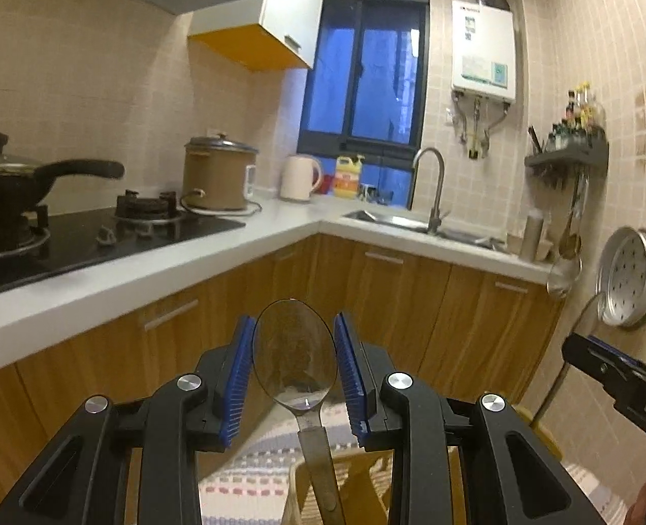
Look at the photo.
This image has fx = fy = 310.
Q1. Find a white L-shaped counter and give the pixel.
A1. (42, 297)

Q2. What's the camera's distance to the kettle? Use mm. Roughly is fine.
A2. 1507 mm

Q3. Tell me how far it is between point (82, 299) and point (128, 430). Use mm. Roughly is fine.
A3. 356 mm

